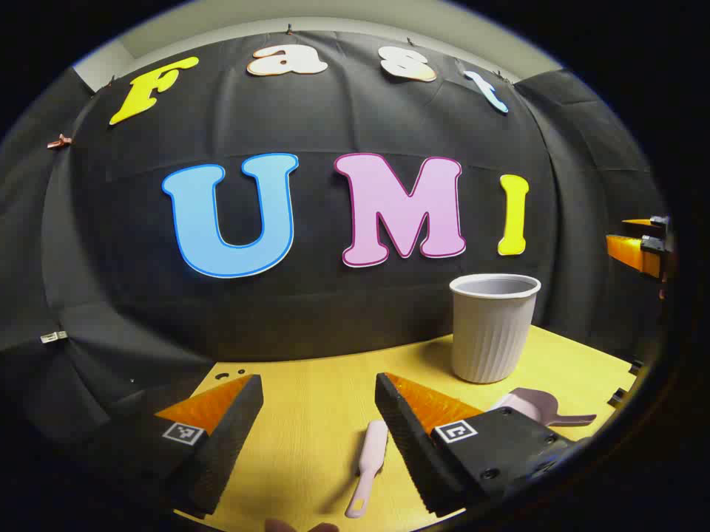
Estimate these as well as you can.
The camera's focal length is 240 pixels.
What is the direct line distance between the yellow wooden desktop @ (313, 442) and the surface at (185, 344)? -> approximately 38.7cm
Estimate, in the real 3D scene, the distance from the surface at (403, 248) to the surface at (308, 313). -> approximately 25.8cm
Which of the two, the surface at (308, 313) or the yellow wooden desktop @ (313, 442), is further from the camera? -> the surface at (308, 313)
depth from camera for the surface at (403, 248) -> approximately 49.9cm
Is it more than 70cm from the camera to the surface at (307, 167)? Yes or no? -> no
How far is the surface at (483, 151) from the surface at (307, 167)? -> approximately 48.0cm
